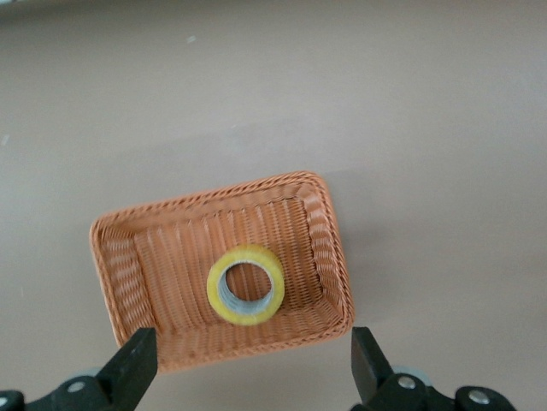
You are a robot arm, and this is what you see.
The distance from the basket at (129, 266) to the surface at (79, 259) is 0.091 metres.
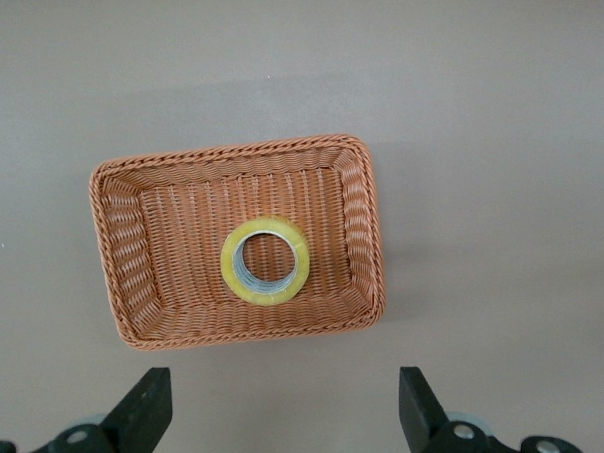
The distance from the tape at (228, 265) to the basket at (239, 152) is 0.139 metres.
